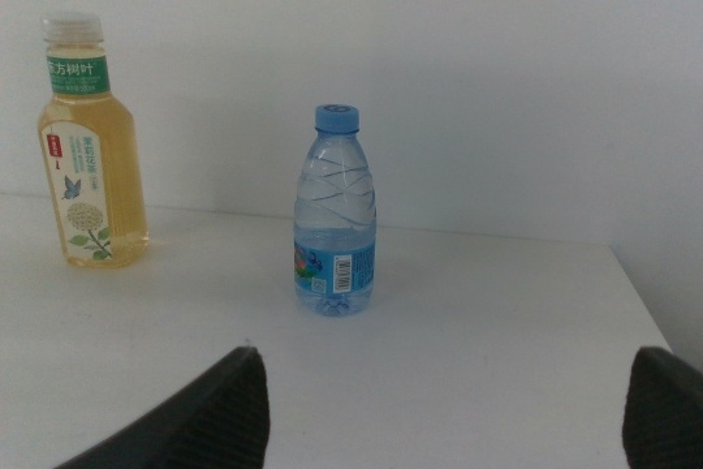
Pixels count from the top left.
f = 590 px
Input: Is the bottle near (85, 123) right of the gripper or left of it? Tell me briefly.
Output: In this image, the bottle near (85, 123) sits on the gripper's left.
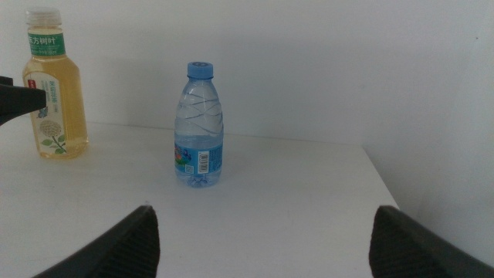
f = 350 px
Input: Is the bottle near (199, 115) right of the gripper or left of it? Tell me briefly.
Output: In this image, the bottle near (199, 115) sits on the gripper's left.
